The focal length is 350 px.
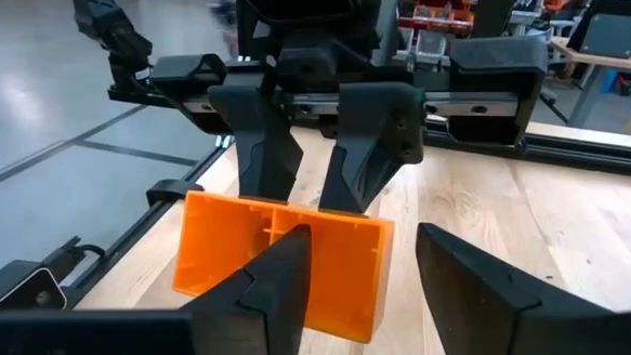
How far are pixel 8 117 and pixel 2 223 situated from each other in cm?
128.2

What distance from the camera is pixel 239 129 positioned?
0.17 metres

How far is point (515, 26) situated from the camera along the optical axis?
181.8cm

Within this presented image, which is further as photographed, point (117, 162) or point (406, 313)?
point (117, 162)

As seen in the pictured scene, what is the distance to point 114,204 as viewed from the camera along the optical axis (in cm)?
169.8

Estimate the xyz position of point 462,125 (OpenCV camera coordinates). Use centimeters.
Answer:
(7.2, -2.6, 16.8)

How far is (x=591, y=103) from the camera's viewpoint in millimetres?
2166

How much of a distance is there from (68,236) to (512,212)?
1686 millimetres

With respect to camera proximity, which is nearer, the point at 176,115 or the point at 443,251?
the point at 443,251

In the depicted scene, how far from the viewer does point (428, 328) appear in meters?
0.28

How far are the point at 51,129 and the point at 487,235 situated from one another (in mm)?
2748

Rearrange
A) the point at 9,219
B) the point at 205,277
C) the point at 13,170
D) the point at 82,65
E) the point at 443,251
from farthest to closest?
the point at 82,65 → the point at 13,170 → the point at 9,219 → the point at 205,277 → the point at 443,251

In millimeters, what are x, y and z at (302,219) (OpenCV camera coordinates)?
(-4, 12, 99)

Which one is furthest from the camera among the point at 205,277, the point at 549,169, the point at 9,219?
the point at 9,219

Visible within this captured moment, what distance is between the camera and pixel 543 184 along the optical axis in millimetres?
488

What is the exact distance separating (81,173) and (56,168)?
6.20 inches

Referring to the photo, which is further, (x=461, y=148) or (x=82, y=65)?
(x=82, y=65)

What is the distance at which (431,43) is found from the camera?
2.06 m

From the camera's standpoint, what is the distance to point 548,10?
1.77m

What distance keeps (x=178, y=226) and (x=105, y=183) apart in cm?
174.2

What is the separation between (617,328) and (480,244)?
0.37 m

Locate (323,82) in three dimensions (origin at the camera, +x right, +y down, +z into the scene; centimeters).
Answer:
(0.4, -4.4, 16.5)

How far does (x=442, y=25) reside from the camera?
1.99 metres
